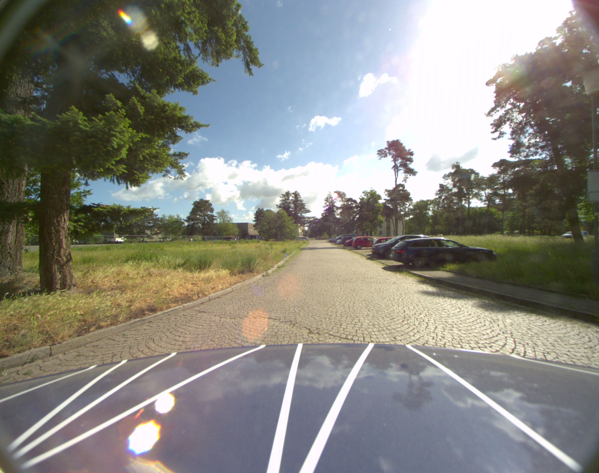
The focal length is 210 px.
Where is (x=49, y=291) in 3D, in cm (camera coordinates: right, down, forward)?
(-529, 111, 443)

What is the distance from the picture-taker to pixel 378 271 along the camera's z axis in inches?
411

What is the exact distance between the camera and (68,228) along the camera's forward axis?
4.87 metres

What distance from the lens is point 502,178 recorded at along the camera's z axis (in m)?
53.3

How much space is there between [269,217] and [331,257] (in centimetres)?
5106

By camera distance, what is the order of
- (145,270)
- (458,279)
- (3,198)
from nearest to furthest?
(3,198) → (458,279) → (145,270)

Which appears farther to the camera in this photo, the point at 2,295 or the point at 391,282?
the point at 391,282

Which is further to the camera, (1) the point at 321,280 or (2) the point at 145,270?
(2) the point at 145,270

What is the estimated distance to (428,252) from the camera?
32.5ft

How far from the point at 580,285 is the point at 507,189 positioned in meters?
70.0

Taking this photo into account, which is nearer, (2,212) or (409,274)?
(2,212)

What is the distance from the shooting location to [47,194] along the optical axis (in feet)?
13.7

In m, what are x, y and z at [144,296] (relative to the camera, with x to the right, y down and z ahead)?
(-3.88, 1.42, 5.21)

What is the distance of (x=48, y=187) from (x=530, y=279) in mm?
12373

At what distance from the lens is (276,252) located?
17.6 metres

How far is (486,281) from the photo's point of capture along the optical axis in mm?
7029

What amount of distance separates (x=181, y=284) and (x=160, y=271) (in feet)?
9.11

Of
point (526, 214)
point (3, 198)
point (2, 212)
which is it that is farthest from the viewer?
point (526, 214)

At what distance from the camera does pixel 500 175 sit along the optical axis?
51964 mm

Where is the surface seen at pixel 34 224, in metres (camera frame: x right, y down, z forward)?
(-5.55, -0.29, 4.39)

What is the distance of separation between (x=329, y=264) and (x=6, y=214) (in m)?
11.7

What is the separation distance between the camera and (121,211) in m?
5.58

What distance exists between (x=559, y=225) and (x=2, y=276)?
36.2 metres
